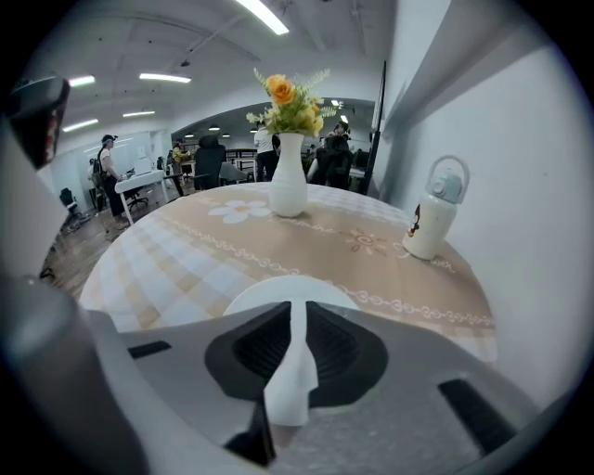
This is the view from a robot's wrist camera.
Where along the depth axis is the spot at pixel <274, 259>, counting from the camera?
0.225m
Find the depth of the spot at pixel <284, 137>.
0.275m
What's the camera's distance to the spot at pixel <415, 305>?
0.148m
